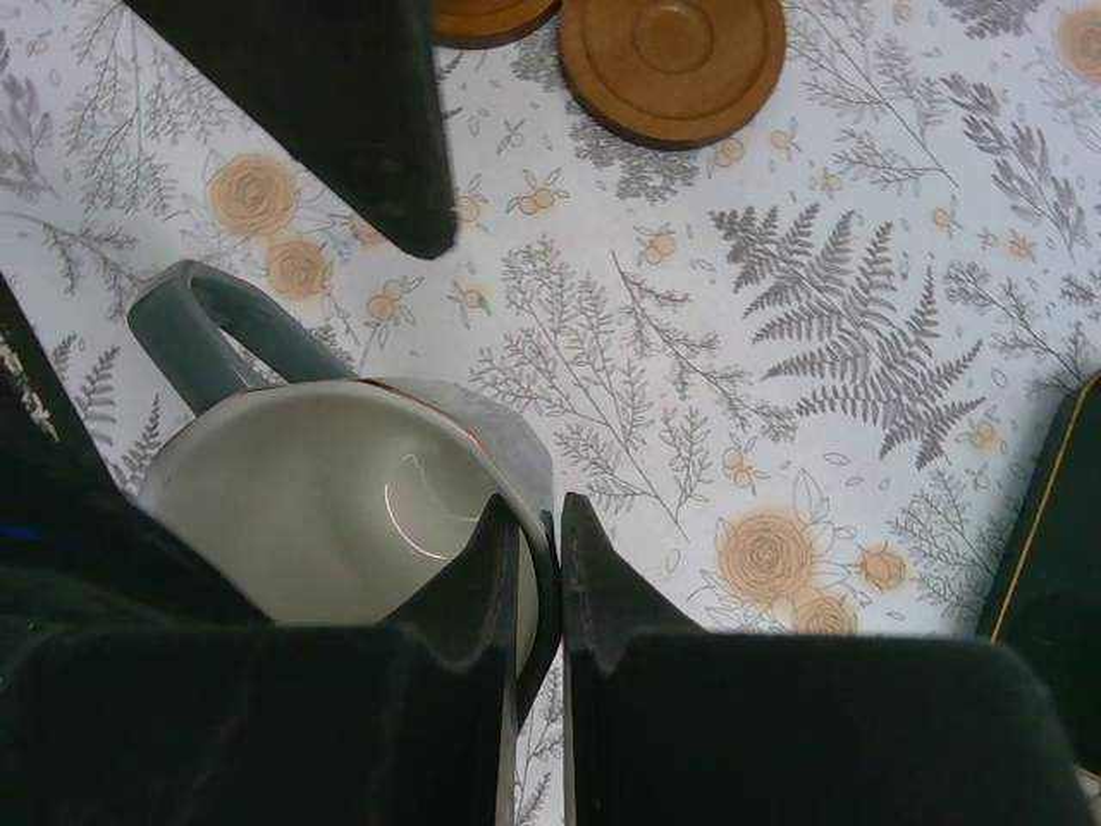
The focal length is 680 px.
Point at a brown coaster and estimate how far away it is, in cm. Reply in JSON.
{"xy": [675, 73], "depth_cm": 31.9}
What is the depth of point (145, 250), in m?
0.30
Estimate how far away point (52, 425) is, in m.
0.30
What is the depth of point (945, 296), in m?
0.33
